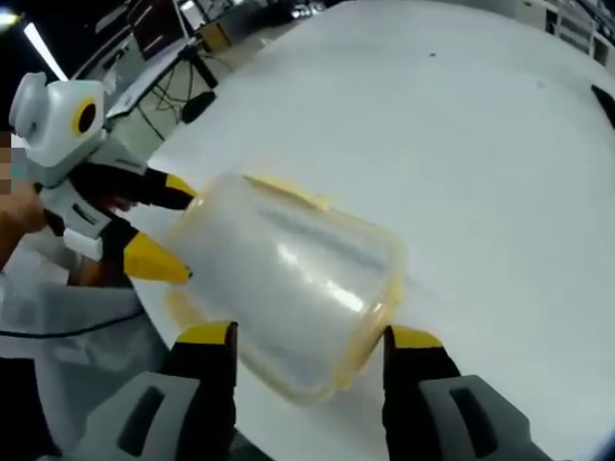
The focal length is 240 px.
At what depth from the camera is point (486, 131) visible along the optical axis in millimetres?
198

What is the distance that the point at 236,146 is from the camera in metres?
0.329

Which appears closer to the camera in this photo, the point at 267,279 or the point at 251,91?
the point at 267,279

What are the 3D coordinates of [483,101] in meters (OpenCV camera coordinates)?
(0.236, -0.169, 0.215)

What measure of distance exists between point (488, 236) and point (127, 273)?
278mm

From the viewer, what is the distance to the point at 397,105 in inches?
10.13

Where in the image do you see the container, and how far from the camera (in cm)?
(285, 274), 16.9 cm

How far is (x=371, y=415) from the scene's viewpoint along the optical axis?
13.5 cm

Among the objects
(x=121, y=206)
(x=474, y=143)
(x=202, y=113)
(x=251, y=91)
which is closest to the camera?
(x=121, y=206)

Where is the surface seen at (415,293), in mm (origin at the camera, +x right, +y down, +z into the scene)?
(84, 50, 167)

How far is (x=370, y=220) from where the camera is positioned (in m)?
0.206

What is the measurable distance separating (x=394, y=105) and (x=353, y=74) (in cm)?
12.0

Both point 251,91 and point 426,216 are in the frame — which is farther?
point 251,91

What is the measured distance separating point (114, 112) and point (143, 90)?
17.0 centimetres

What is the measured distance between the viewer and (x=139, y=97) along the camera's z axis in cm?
37.9

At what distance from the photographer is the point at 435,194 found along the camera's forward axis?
0.637ft

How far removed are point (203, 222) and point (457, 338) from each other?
0.232 metres

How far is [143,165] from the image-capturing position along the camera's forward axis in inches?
6.64
